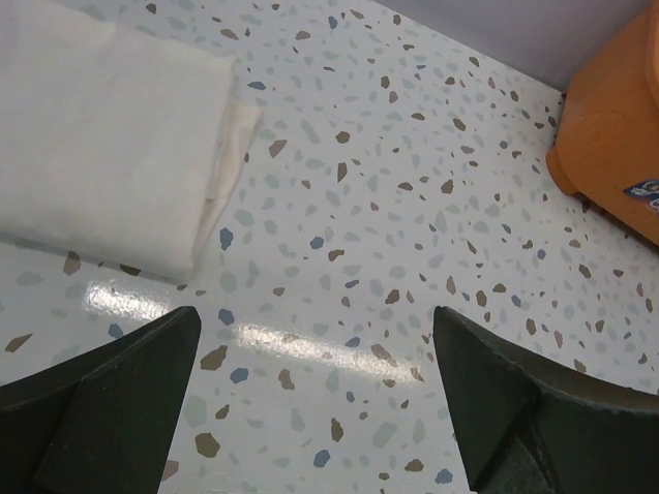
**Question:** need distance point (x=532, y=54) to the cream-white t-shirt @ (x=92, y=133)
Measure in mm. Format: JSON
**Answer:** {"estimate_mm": 609}

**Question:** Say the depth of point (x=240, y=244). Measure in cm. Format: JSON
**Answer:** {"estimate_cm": 37.9}

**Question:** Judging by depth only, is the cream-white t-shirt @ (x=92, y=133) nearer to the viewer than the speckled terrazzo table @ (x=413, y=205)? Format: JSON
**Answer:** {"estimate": true}

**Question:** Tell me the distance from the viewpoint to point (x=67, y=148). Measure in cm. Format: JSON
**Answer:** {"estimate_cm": 32.2}

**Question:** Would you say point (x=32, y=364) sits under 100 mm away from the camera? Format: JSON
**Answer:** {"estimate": false}

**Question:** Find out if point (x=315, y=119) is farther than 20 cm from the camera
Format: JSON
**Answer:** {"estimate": true}

